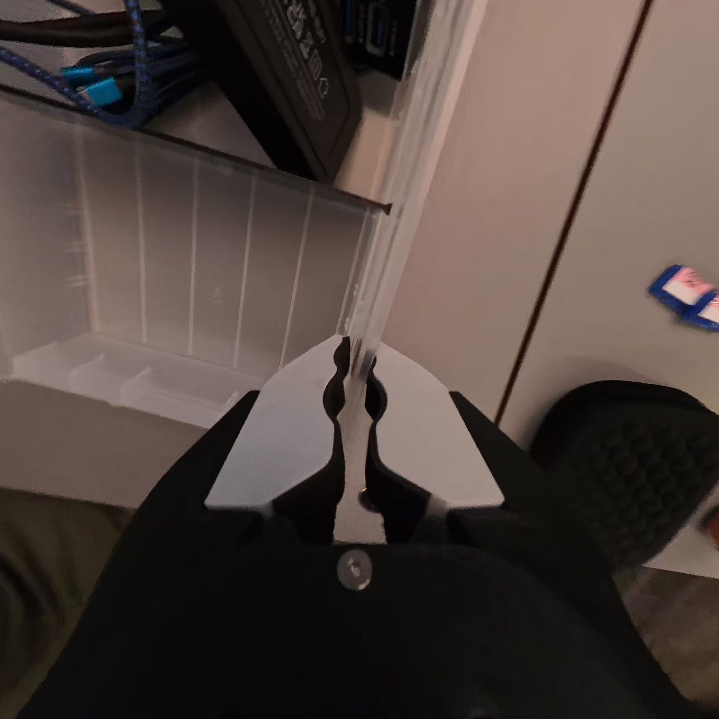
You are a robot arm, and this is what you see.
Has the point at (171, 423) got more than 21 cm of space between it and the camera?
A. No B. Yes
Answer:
B. Yes
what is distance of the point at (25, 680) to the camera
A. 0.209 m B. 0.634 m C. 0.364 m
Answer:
C. 0.364 m
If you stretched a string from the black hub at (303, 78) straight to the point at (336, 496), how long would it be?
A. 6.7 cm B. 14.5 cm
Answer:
B. 14.5 cm
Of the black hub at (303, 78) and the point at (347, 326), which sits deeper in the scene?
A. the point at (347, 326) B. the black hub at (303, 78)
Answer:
A. the point at (347, 326)
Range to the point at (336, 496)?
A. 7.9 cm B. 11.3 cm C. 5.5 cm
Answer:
A. 7.9 cm
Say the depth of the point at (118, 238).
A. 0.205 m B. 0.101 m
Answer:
A. 0.205 m
